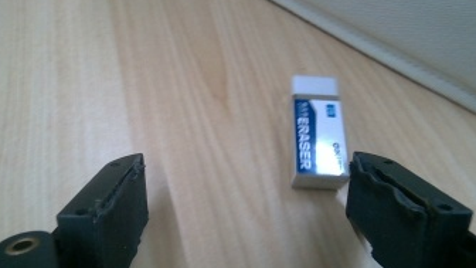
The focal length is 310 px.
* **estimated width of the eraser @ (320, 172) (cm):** 1.6
